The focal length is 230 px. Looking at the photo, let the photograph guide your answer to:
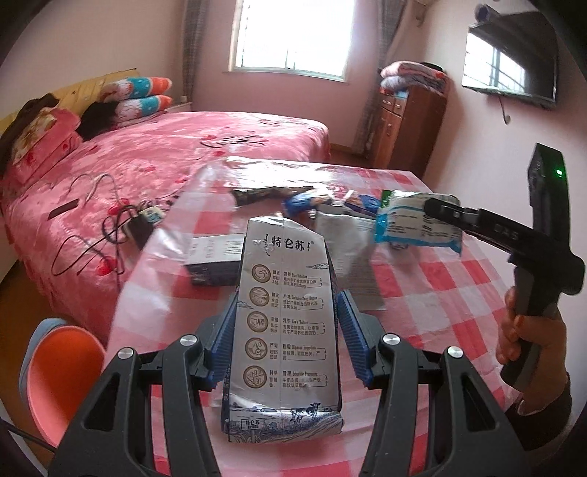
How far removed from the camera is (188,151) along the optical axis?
2.680ft

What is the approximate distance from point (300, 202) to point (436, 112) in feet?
4.989

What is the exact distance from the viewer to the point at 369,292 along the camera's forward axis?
0.760 ft

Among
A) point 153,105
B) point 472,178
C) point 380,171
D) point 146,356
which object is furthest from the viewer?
point 153,105

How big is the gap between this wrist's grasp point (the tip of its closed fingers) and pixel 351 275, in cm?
12.4

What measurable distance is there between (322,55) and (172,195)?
254.5 cm

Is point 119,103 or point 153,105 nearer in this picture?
point 119,103

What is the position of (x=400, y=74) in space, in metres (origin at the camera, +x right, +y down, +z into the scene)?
(0.748, -1.126, 1.089)

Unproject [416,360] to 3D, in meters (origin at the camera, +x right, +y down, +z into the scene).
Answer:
(0.044, 0.042, 0.062)

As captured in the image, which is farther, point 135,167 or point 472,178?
point 472,178

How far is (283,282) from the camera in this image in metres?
0.123

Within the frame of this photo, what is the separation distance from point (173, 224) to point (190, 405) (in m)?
0.315

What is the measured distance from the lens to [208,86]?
7.534 feet

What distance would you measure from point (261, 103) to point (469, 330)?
2861mm

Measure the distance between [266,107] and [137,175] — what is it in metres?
2.234

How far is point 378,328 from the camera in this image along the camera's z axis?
85mm

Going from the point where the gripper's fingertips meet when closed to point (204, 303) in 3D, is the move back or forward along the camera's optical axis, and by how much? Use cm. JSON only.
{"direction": "forward", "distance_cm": 9.1}

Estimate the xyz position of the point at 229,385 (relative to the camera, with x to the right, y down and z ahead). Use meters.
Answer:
(-0.027, 0.064, 0.081)

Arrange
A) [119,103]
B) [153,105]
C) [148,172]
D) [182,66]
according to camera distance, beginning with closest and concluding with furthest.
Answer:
[148,172] < [119,103] < [153,105] < [182,66]

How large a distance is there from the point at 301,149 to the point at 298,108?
1799 mm

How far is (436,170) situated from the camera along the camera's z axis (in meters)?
1.247

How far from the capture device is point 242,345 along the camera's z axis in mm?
95

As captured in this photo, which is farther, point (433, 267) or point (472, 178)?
point (472, 178)

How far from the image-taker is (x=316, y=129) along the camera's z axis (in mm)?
1328

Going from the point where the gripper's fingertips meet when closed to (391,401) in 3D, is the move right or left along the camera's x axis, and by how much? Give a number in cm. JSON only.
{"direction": "right", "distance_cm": 2.9}

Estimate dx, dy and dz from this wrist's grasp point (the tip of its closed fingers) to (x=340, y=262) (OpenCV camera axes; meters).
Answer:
(0.057, -0.010, 0.118)

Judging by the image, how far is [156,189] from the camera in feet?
1.932
